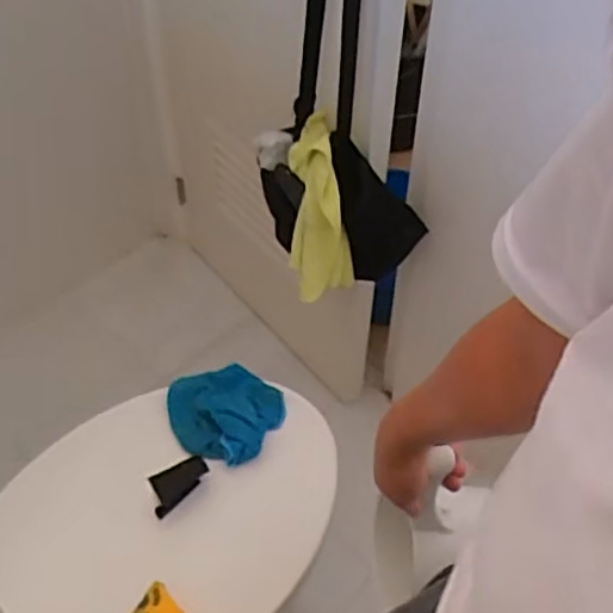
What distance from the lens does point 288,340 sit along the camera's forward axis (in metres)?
1.647

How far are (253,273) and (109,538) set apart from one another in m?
0.817

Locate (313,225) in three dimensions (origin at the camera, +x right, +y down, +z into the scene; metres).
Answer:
(0.010, -0.113, 1.065)

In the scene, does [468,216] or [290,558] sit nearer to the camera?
[290,558]

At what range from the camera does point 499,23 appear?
43.12 inches

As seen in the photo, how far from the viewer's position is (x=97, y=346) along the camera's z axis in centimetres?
153.7

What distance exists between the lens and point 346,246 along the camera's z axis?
1.102 metres

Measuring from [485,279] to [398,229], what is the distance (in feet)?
0.997

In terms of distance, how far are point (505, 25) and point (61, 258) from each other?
0.919 metres

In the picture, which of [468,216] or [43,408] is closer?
[468,216]

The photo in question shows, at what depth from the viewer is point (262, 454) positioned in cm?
98.3

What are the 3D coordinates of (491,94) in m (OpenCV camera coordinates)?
(0.290, -0.330, 1.177)

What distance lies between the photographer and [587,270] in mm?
256

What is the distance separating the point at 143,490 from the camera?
3.092ft

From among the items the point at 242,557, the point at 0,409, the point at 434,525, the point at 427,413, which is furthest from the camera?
the point at 0,409

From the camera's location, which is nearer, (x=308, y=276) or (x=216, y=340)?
(x=308, y=276)

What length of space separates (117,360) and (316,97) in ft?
2.375

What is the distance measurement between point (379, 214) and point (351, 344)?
53.0 cm

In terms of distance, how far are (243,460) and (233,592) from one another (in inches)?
6.59

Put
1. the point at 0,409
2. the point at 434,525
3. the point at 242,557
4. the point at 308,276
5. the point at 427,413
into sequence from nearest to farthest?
the point at 427,413, the point at 434,525, the point at 242,557, the point at 308,276, the point at 0,409

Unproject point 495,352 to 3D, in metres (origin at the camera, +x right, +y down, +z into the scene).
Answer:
(0.111, 0.027, 0.442)

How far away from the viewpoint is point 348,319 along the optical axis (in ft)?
5.123

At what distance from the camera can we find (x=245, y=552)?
89.1cm
